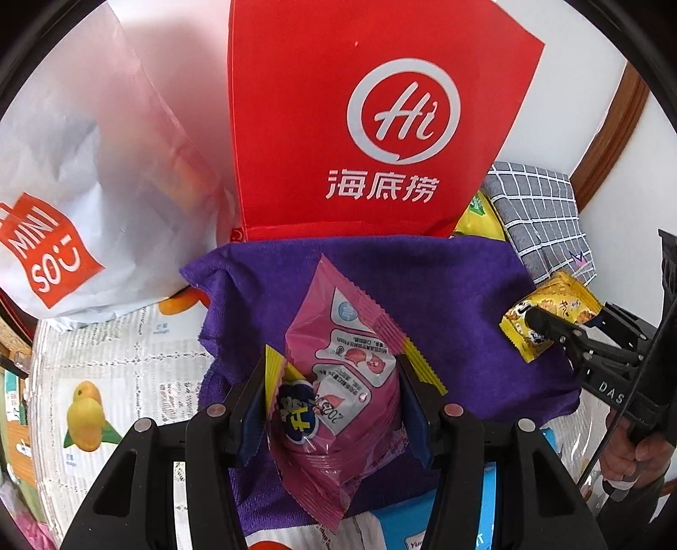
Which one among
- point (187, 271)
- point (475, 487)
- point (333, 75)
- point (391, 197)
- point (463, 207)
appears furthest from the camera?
point (463, 207)

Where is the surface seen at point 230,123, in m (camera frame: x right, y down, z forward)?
(-0.061, -0.102, 0.122)

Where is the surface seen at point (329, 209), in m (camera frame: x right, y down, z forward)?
(-0.002, -0.068, 0.204)

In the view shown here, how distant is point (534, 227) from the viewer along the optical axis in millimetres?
287

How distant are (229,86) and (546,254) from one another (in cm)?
40.8

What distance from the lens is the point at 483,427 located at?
0.202 ft

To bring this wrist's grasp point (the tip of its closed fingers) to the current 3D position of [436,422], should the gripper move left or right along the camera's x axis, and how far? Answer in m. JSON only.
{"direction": "right", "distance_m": 0.032}

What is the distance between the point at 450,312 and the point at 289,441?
209 mm

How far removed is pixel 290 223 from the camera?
0.21 meters

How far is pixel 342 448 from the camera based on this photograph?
77 mm

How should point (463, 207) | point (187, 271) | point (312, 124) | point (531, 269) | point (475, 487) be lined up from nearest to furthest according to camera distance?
point (475, 487), point (312, 124), point (187, 271), point (463, 207), point (531, 269)

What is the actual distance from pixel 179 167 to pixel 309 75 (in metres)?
0.11

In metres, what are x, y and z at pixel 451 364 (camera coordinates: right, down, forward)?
(0.105, 0.063, 0.209)

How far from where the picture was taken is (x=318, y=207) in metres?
0.20

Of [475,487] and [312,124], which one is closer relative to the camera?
[475,487]

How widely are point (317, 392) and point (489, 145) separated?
0.751 ft

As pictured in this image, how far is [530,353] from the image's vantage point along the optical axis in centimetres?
17.5

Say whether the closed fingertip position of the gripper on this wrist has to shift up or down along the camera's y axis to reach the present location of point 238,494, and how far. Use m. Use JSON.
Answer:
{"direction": "down", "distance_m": 0.078}

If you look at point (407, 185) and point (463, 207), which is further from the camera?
point (463, 207)

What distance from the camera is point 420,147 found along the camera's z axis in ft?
0.53

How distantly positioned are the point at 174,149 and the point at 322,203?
0.404ft

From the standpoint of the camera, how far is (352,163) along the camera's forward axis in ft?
0.55

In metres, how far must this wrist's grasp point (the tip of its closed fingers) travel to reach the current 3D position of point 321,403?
0.05

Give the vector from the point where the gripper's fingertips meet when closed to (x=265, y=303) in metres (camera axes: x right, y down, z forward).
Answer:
(-0.057, -0.026, 0.084)

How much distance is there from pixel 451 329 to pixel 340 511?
7.67 inches

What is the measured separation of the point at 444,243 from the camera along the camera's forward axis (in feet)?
0.82

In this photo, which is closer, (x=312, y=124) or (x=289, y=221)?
(x=312, y=124)
